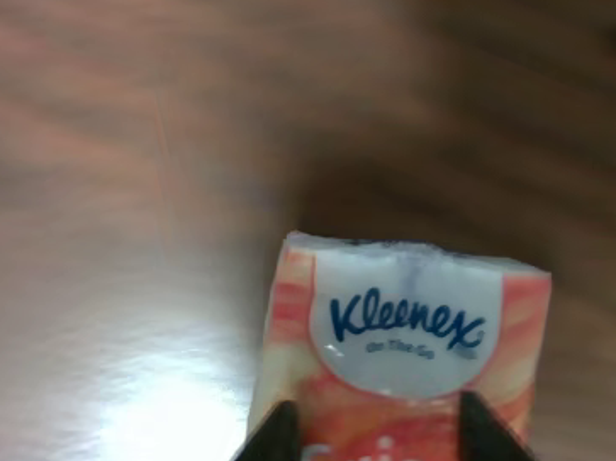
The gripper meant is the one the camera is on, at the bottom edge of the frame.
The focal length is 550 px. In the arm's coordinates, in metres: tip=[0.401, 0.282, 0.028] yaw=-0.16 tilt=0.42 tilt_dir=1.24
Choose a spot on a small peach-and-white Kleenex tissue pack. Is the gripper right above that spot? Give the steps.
Small peach-and-white Kleenex tissue pack: pixel (406, 322)
Spot straight below the gripper: (365, 445)
Gap right in the image ≈ 0.005 m
Gap up in the image ≈ 0.023 m
Image right, in the arm's axes = (cos(yaw), sin(yaw)) = (cos(-0.16), sin(-0.16)) = (0.987, -0.159)
Image up, in the arm's axes = (-sin(yaw), cos(yaw)) = (0.159, 0.987)
Move = gap right × image right + gap up × image up = 0.005 × (0.987, -0.159) + 0.023 × (0.159, 0.987) = (0.009, 0.022) m
New position = tip + move = (0.401, 0.282) + (0.009, 0.022) = (0.410, 0.304) m
Distance to move = √(0.009² + 0.022²) = 0.024 m
Lined up (within 0.02 m)? 0.024 ≥ 0.02, so no
